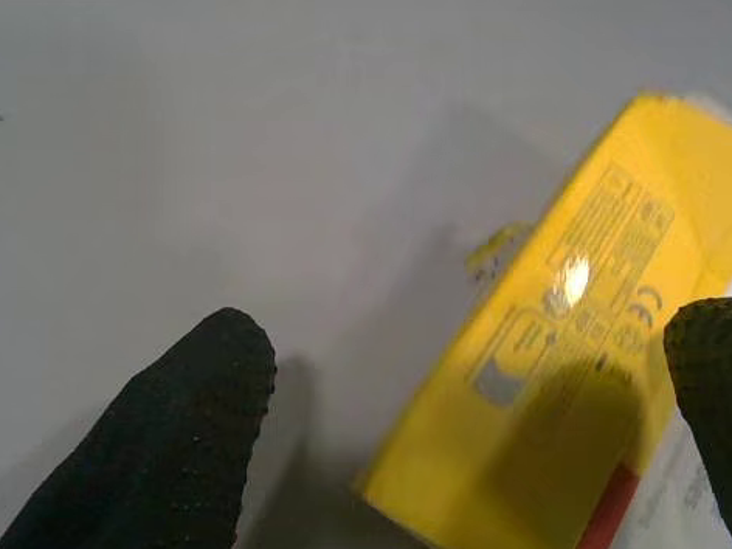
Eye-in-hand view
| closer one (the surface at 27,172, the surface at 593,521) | The surface at 593,521 |
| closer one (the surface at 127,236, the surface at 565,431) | The surface at 565,431 |
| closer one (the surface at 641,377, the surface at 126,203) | The surface at 641,377 |
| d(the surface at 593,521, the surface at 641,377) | 1 in |
